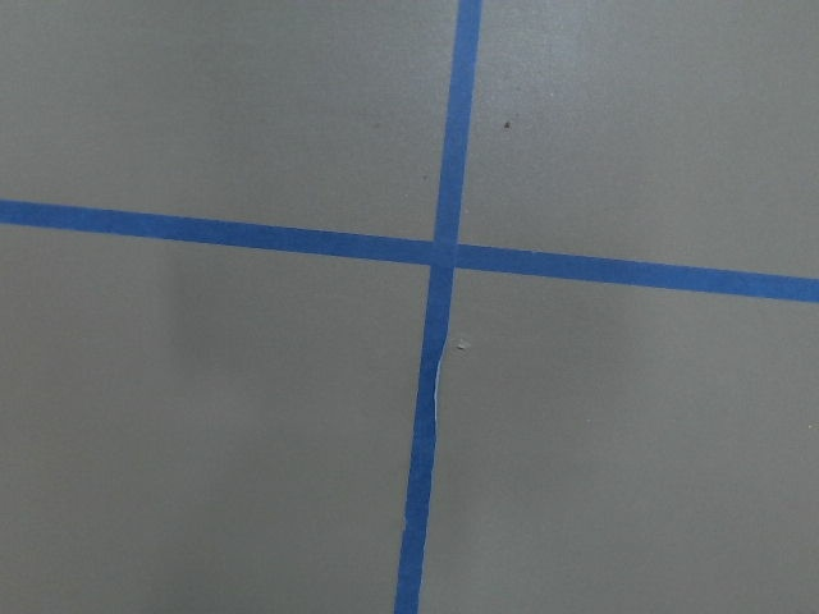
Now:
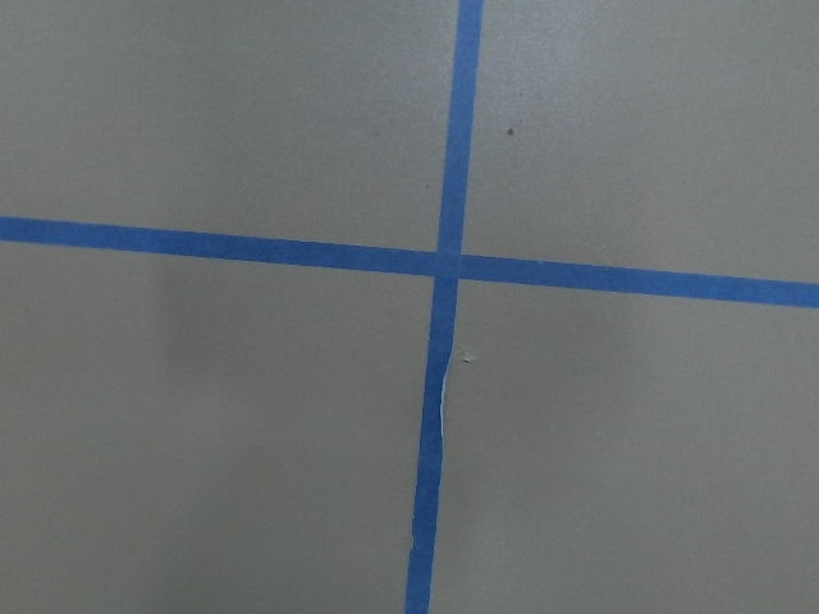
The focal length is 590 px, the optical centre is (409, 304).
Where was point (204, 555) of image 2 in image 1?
[201, 534]
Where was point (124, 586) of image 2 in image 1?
[123, 562]
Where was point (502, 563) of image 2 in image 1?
[492, 546]
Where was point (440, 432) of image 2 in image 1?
[434, 418]
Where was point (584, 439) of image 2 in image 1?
[574, 426]
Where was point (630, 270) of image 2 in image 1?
[622, 262]
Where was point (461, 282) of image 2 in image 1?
[456, 271]
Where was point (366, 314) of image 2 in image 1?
[363, 300]
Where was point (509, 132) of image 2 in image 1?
[506, 125]
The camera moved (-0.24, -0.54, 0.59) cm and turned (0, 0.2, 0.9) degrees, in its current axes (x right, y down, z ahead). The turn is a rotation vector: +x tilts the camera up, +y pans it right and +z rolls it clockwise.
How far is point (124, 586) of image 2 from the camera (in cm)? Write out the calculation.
Same point in image 1: (123, 562)
Lens distortion: small
Without the rotation = (123, 562) rotated by (0, -0.2, -0.9) degrees = (125, 567)
Disparity in y = 567 − 586 = -19 px
Pixels from centre = 567 − 304 = 263 px
Depth = (focal length × move down − pixels from centre × move ahead) / disparity = (590 × (-0.54) − 263 × 0.59) / (-19) = (-318.6 − 155.17) / (-19) = -473.77 / (-19) = 24.9 cm
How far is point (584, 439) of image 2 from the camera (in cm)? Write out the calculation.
Same point in image 1: (574, 426)
Lens distortion: small
Without the rotation = (574, 426) rotated by (0, -0.2, -0.9) degrees = (574, 423)
Disparity in y = 423 − 439 = -16 px
Pixels from centre = 423 − 304 = 119 px
Depth = (focal length × move down − pixels from centre × move ahead) / disparity = (590 × (-0.54) − 119 × 0.59) / (-16) = (-318.6 − 70.21) / (-16) = -388.81 / (-16) = 24.3 cm
